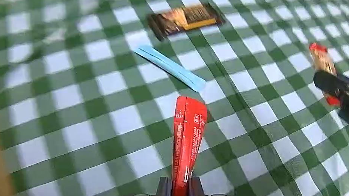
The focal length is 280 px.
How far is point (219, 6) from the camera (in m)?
0.474
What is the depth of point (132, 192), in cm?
29.2
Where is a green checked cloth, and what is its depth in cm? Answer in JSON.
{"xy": [76, 109], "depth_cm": 33.1}
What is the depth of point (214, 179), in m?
0.312
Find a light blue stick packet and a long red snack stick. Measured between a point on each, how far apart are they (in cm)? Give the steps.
Light blue stick packet: pixel (168, 68), depth ≈ 38.2 cm
Long red snack stick: pixel (187, 139), depth ≈ 16.0 cm
Offset in the image plane ≈ 8.2 cm
Depth offset = 38.2 - 16.0 = 22.2 cm
Straight-line distance = sqrt(offset in the image plane^2 + depth offset^2) = sqrt(8.2^2 + 22.2^2) = 23.7 cm
